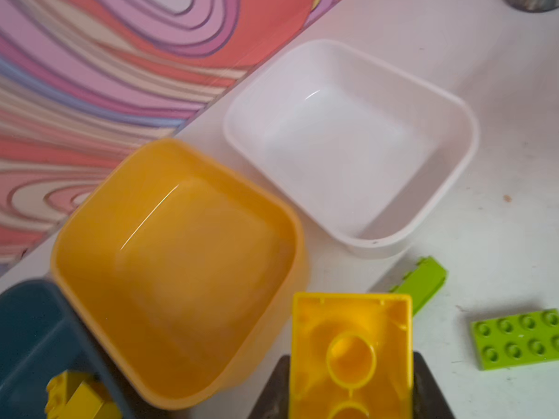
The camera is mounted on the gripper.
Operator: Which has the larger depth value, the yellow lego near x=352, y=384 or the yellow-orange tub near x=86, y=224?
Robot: Between the yellow lego near x=352, y=384 and the yellow-orange tub near x=86, y=224, the greater distance from the camera belongs to the yellow-orange tub.
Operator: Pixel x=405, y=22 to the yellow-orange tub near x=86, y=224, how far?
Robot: The distance from pixel x=405, y=22 to the yellow-orange tub near x=86, y=224 is 46 cm.
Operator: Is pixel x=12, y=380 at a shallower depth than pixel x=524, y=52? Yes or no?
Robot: no
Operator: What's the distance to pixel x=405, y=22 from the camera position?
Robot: Pixel x=405, y=22 has a depth from the camera of 41 cm.
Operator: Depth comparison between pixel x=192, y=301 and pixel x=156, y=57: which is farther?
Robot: Measured from the camera, the farther of pixel x=192, y=301 and pixel x=156, y=57 is pixel x=156, y=57.
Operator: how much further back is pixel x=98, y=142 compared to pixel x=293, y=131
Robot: From the camera, pixel x=98, y=142 is more distant than pixel x=293, y=131 by 9 cm.
